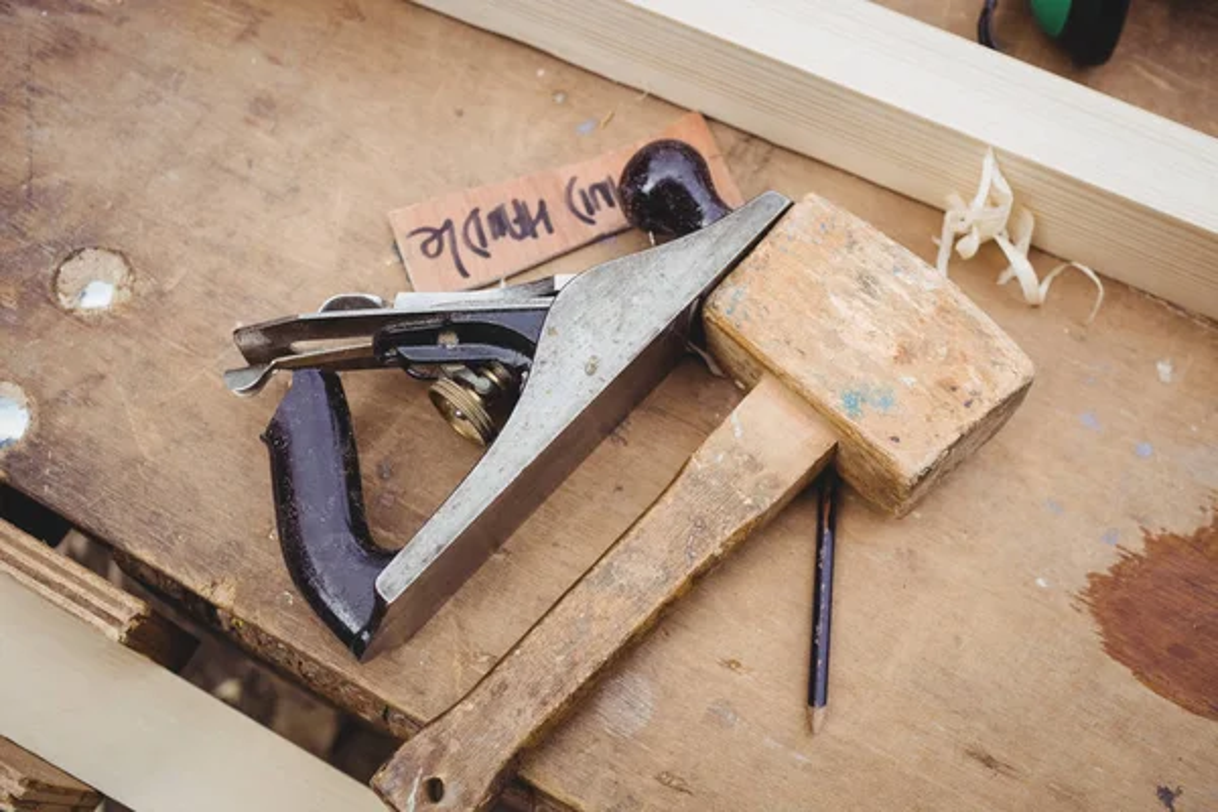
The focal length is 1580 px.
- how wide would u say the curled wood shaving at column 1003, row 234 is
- 1.8 in.
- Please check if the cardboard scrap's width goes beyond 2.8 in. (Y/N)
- N.
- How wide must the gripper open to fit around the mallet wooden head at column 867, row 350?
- 3.0 in.
